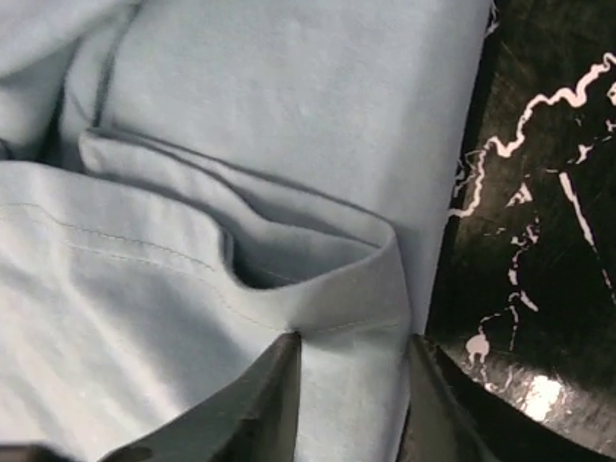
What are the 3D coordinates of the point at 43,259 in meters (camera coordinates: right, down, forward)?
(-0.093, 0.010, 0.210)

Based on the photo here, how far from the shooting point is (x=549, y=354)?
0.442ft

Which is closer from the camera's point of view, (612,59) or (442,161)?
(612,59)

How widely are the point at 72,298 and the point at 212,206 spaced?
0.073 metres

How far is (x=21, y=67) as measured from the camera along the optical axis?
0.177 metres

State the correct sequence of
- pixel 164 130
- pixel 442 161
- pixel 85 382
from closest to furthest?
1. pixel 442 161
2. pixel 164 130
3. pixel 85 382

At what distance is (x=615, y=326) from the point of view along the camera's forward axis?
0.407ft

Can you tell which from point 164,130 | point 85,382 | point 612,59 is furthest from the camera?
point 85,382

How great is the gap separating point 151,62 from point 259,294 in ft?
0.243

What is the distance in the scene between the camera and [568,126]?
11.9 centimetres

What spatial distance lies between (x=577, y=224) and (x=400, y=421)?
75mm

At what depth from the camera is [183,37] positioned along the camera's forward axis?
0.164 meters

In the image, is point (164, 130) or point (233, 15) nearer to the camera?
point (233, 15)

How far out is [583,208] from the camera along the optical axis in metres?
0.122

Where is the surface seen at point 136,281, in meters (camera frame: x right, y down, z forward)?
(-0.055, 0.017, 0.191)

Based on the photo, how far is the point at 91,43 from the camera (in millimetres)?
177

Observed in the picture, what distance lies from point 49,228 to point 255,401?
132 mm

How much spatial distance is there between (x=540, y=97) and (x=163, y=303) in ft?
0.423

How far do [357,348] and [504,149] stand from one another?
6.4 centimetres

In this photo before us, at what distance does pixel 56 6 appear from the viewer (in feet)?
0.554

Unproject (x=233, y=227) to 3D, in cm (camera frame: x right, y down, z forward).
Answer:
(-2.1, -0.1, 16.6)

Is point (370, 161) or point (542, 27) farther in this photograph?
point (370, 161)

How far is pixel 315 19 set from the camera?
0.465ft
